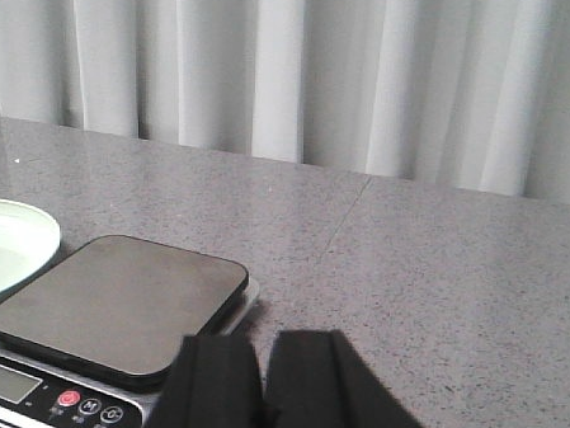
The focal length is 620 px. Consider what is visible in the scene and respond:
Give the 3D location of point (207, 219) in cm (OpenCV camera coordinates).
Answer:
(-7.7, 0.5, 62.0)

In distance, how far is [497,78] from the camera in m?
0.695

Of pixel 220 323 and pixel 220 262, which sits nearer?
pixel 220 323

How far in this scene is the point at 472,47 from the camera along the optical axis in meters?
0.706

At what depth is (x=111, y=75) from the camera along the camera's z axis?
0.837 metres

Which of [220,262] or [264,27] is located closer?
[220,262]

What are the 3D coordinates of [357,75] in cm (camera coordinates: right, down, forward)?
(8.7, -16.7, 76.0)

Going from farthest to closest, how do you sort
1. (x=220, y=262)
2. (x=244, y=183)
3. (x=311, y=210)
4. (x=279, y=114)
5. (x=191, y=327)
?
(x=279, y=114) > (x=244, y=183) > (x=311, y=210) > (x=220, y=262) > (x=191, y=327)

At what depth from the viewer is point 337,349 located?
0.102 metres

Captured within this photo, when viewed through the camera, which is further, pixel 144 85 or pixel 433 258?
pixel 144 85

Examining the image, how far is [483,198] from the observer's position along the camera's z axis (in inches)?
27.68

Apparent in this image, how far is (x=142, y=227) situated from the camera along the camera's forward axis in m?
0.594

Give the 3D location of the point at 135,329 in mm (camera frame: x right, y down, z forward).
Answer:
(-95, 73, 392)

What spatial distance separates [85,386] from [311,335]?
291mm

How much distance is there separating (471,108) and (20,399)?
56.8 cm

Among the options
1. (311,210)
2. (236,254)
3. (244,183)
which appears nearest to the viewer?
(236,254)

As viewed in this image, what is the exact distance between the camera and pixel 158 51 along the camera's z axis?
831mm

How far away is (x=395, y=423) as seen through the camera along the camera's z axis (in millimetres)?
81

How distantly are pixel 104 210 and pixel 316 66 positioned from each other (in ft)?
1.050

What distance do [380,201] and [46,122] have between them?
0.507m

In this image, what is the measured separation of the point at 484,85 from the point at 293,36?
0.721 ft

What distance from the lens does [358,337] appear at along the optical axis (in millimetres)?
456

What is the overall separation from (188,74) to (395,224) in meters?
0.333
